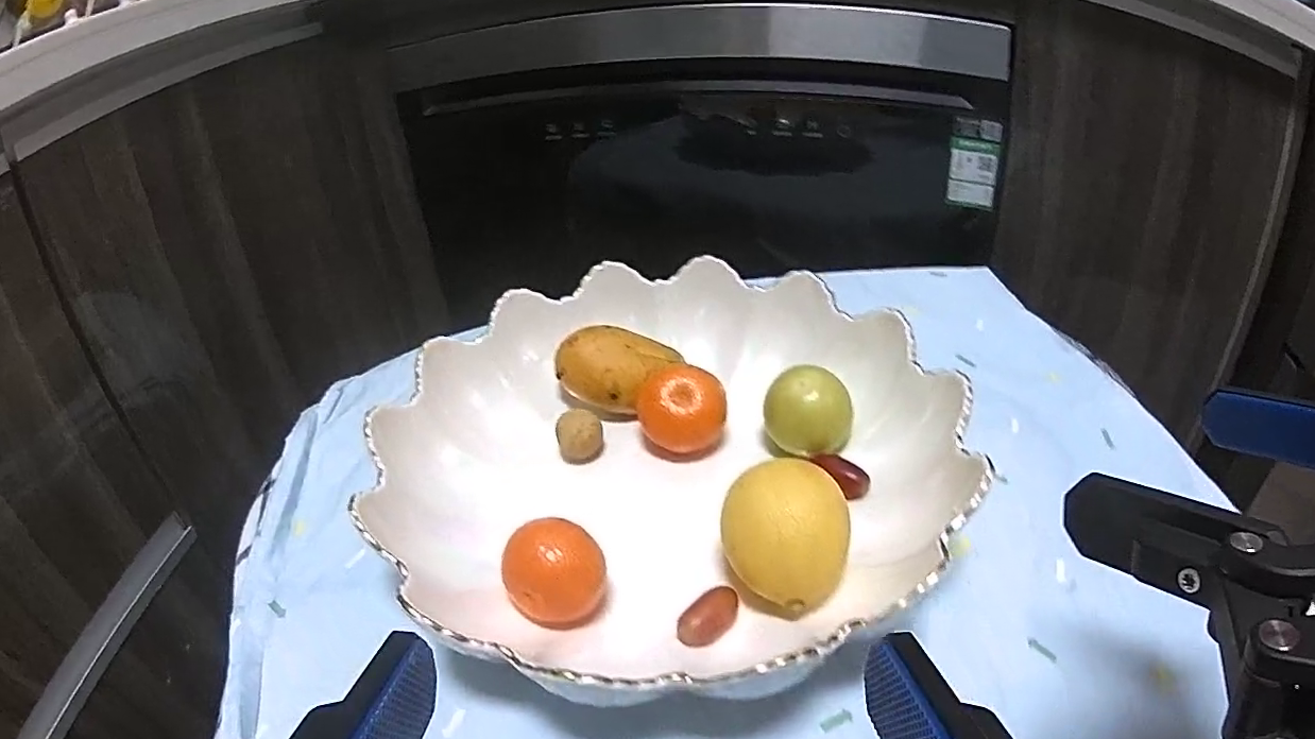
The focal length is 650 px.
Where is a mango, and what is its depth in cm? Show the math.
Position in the image: (607, 366)
Edge pixels: (575, 401), (638, 334)
Apparent span = sqrt((638 - 575)**2 + (401 - 334)**2) = 92 px
Actual span ~ 5.2 cm
Distance = focal length * actual span / apparent span = 650 * 5.2 / 92 = 36.7 cm
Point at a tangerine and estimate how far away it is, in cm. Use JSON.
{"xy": [681, 411], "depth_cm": 32.8}
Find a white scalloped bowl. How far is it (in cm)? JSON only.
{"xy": [445, 425], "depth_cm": 32.8}
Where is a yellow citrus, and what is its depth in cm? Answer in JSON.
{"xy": [785, 533], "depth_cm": 24.6}
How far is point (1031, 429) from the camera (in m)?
0.34
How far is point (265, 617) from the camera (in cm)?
27.8
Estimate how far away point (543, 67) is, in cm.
51.2
